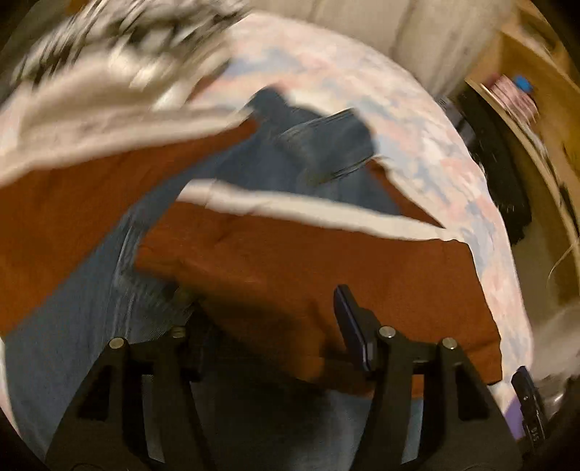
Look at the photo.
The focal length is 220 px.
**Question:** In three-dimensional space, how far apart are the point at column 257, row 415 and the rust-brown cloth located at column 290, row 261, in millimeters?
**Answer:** I'd say 126 millimeters.

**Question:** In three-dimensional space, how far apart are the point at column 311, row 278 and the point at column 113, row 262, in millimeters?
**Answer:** I'd say 161 millimeters.

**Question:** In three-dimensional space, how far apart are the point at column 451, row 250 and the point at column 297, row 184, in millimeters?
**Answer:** I'd say 247 millimeters.

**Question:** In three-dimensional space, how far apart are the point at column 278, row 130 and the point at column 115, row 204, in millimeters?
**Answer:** I'd say 195 millimeters.

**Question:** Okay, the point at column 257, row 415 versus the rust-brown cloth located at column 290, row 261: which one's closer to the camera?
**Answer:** Closer: the point at column 257, row 415

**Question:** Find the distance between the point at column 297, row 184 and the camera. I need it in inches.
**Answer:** Close to 8.9 inches.

